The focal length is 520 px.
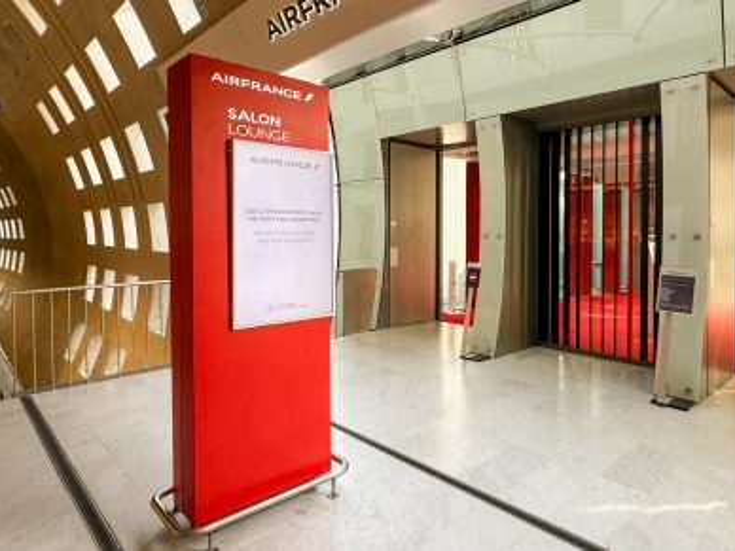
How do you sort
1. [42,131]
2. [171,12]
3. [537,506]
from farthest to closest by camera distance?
[42,131]
[171,12]
[537,506]

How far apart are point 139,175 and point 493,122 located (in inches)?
444

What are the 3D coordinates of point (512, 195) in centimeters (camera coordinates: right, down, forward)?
(171, -94, 592)

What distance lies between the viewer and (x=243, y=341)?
2.63 m

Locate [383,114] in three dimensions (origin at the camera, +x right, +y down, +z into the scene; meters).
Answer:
(0.26, -2.23, 7.25)

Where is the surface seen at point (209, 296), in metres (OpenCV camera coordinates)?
(-0.70, 0.09, 2.50)

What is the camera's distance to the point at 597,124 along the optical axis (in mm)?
5655

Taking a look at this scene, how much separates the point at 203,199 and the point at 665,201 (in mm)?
3817

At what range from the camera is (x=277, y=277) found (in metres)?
2.69

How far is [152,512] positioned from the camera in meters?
2.88

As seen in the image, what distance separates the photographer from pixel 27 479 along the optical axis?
3301mm

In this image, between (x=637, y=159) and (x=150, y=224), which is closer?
(x=637, y=159)

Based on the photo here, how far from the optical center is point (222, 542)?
2.55 meters

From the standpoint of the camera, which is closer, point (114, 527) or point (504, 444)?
point (114, 527)

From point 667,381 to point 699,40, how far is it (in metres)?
2.86

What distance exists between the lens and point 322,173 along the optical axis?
9.25 ft

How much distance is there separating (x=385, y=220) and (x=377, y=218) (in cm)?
12

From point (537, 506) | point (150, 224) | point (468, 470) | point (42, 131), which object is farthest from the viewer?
point (42, 131)

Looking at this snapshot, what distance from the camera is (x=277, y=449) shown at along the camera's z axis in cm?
278

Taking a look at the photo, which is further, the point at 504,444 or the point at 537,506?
the point at 504,444

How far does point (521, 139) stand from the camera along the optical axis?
6.02m

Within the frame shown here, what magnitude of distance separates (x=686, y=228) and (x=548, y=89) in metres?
2.00

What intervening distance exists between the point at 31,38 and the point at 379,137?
10.3 meters
